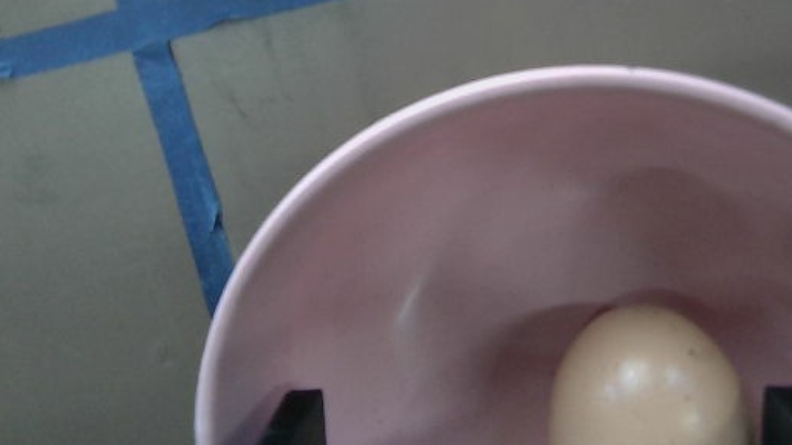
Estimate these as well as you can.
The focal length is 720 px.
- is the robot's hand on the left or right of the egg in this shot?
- left
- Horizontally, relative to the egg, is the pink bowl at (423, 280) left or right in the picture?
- left
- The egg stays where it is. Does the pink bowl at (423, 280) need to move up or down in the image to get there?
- down
